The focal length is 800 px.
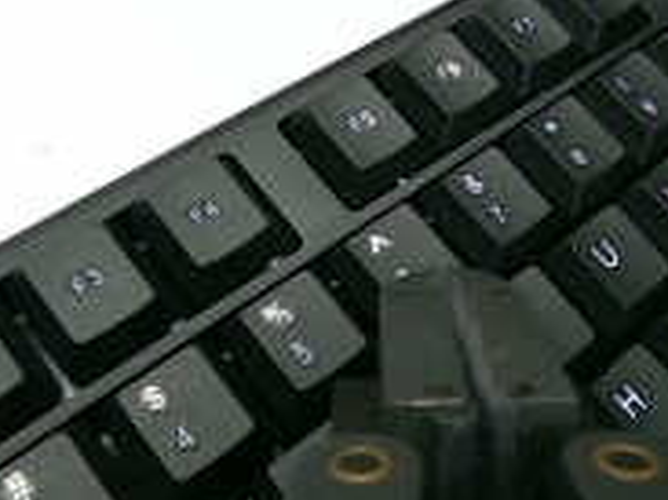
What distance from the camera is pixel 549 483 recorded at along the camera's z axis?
7.0 centimetres

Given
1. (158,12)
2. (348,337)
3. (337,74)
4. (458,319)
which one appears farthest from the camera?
(158,12)

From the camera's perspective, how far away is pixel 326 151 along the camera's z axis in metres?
0.12

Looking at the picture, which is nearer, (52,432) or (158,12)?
(52,432)

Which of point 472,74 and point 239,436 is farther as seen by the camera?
point 472,74

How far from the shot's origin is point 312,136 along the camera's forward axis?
125 millimetres

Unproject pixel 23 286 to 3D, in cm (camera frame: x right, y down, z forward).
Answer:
(-4.1, 0.5, 10.7)

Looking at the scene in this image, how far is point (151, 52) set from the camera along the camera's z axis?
0.16 metres

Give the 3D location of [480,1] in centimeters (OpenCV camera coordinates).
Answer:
(2.7, -4.5, 14.4)

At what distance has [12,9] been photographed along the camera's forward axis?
0.16 metres

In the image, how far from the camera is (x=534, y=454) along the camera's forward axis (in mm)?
73

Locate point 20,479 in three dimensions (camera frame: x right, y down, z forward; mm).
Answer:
(-37, 27, 95)

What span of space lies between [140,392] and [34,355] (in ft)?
0.05

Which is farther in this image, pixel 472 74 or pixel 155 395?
pixel 472 74

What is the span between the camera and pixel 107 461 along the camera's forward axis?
3.92 inches

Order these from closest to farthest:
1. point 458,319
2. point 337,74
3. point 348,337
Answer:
1. point 458,319
2. point 348,337
3. point 337,74

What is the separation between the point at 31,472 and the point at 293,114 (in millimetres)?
65

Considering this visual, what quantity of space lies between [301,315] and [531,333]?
3.6cm

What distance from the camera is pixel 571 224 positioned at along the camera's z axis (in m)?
0.13

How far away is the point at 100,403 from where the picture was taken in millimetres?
104

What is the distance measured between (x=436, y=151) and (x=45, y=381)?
0.07 meters

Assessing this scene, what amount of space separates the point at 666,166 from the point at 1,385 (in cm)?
10.6

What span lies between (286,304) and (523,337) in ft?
0.12
